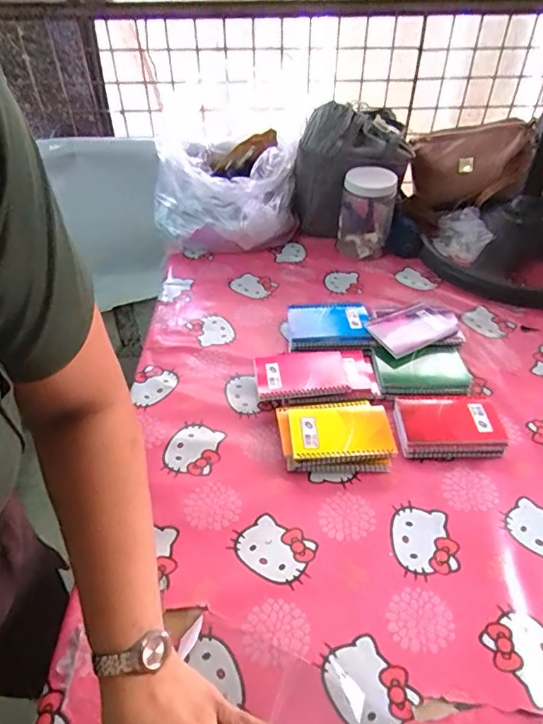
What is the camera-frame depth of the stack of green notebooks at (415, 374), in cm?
74.4
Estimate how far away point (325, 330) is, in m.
0.804
